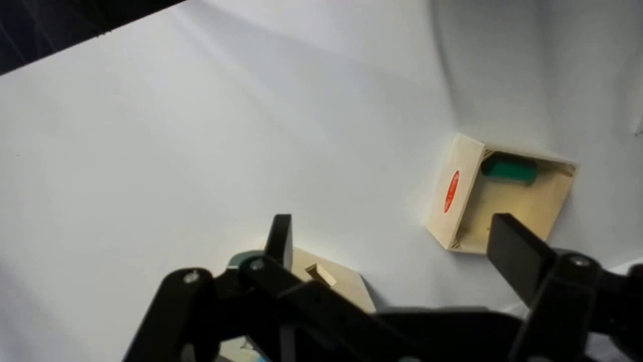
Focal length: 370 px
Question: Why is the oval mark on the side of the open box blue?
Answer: It isn't blue; it's red.

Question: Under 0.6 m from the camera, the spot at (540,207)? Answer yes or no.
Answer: Yes

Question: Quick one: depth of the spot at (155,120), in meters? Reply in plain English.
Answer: About 0.383 m.

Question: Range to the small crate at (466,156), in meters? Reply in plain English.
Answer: 0.419 m, roughly.

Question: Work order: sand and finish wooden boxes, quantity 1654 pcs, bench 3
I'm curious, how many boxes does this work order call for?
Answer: The work order calls for 1654 pcs.

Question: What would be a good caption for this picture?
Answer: A black gripper hovers over a white surface with light wooden boxes on it.

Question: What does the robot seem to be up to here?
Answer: It seems to be handling or reaching for items around the wooden boxes, though the exact task isn't clear.

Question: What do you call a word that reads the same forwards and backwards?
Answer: A palindrome

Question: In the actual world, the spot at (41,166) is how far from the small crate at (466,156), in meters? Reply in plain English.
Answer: They're about 0.456 m apart.

